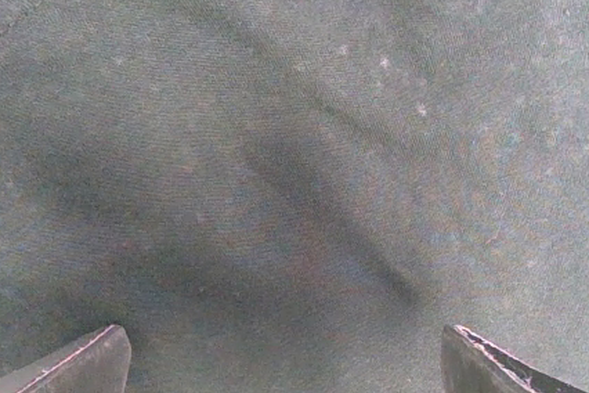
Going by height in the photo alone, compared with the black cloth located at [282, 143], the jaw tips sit lower.
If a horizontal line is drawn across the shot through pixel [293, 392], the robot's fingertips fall above it.
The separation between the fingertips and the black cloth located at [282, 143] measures 5 centimeters.
